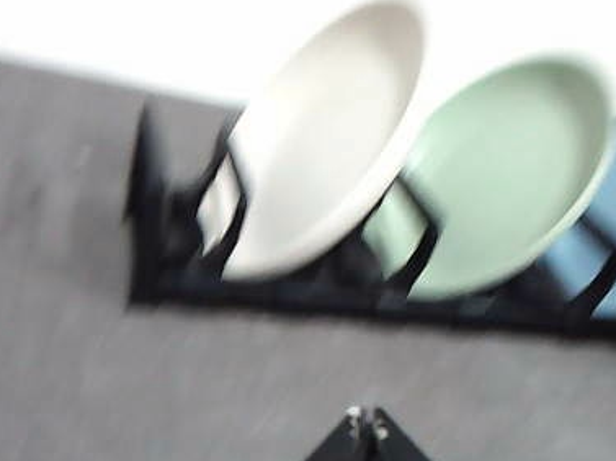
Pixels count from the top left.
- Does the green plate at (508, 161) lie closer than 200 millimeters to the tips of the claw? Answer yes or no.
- No.
